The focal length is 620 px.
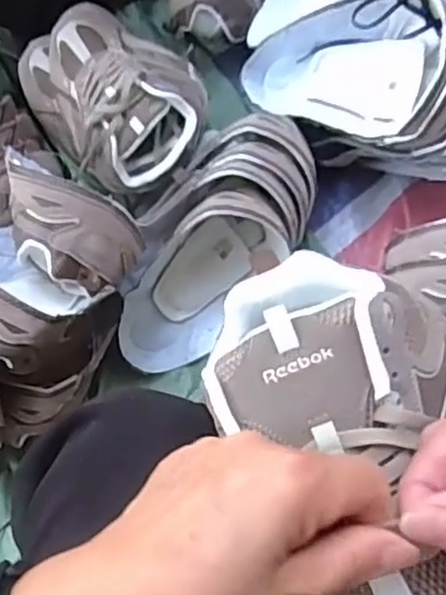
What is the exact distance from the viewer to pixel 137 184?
810mm

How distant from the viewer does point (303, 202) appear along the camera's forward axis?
82.1 centimetres

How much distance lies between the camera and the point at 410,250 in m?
0.785

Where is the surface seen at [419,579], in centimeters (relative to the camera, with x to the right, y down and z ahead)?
(8.6, 12.7, 27.3)

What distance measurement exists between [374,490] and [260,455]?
0.047 m

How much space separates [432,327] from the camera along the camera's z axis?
339 mm

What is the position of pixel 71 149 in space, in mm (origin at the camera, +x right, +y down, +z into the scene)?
(-214, -193, 884)

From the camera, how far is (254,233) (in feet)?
2.781

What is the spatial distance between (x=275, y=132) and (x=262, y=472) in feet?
2.149

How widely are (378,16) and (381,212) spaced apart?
23.1 cm

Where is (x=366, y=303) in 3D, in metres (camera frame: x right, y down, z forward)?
(0.065, 0.007, 0.310)

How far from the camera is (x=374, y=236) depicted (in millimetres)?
905

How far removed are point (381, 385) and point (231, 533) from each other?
5.07 inches

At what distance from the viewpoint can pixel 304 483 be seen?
203 mm

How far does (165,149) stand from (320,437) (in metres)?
0.580

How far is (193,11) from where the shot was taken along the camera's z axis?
2.993 feet

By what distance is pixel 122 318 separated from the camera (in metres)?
0.777
